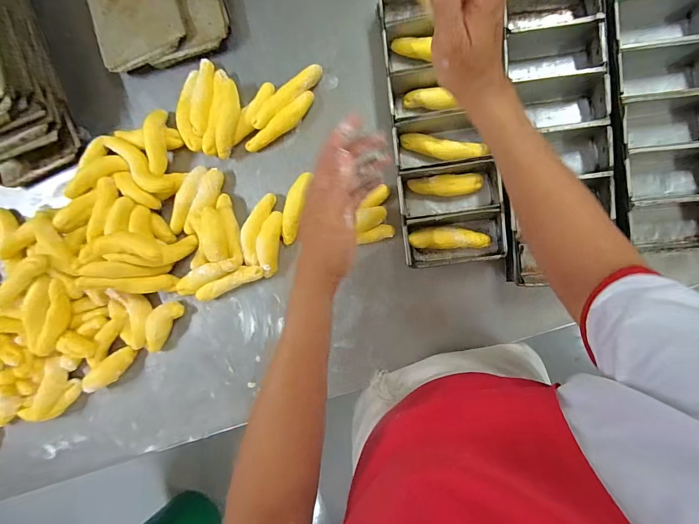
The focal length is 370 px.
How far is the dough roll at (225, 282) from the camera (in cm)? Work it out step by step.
Opposite edges: (195, 298), (262, 269)
Real size ≈ 12.9 cm
Size in pixels = √((262 − 195)² + (298 − 269)²) = 73 px
Distance from the camera = focal length × real size / size in pixels = 370 × 12.9 / 73 = 65.4 cm
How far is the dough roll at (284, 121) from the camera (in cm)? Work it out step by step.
Opposite edges: (248, 152), (314, 96)
Real size ≈ 15.2 cm
Size in pixels = √((314 − 248)² + (152 − 96)²) = 87 px
Distance from the camera = focal length × real size / size in pixels = 370 × 15.2 / 87 = 64.6 cm
